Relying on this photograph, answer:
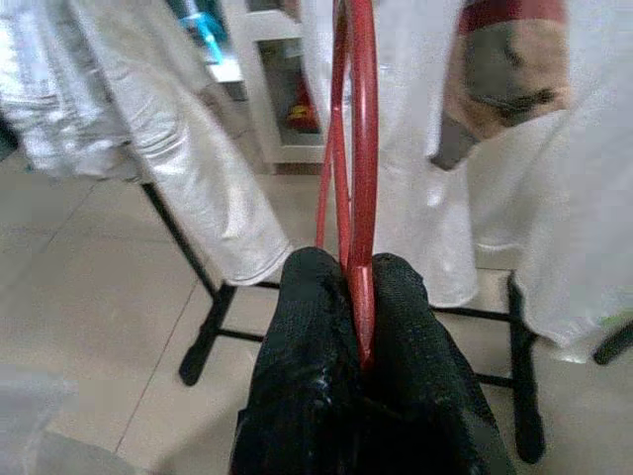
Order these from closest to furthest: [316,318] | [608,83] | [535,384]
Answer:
[316,318] → [608,83] → [535,384]

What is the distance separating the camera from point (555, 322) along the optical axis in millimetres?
508

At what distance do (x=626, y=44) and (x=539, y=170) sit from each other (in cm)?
13.4

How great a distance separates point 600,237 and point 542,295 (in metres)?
0.114

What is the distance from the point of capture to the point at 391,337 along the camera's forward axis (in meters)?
0.066

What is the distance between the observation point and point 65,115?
411 mm

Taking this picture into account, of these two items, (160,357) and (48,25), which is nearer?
(48,25)

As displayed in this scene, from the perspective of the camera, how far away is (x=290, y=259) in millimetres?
88

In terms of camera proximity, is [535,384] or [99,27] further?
[535,384]

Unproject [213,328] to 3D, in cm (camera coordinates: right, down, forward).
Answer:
(-23.0, 21.4, 91.9)

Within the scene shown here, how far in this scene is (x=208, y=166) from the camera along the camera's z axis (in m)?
0.436

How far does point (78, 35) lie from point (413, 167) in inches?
13.02

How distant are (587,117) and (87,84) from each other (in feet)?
1.555

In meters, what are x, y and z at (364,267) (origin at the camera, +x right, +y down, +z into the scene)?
(0.009, 0.006, 0.072)

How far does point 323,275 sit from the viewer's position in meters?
0.076

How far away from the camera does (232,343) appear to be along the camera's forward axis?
2.938ft

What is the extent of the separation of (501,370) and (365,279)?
83.0 centimetres

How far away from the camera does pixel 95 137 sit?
431 millimetres

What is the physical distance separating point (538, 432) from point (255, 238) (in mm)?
604

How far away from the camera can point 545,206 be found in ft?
1.428

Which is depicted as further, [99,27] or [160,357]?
[160,357]

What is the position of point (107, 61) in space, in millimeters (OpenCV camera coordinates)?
(-186, -156, 360)

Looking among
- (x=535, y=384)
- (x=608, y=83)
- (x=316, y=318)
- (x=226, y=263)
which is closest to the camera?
(x=316, y=318)
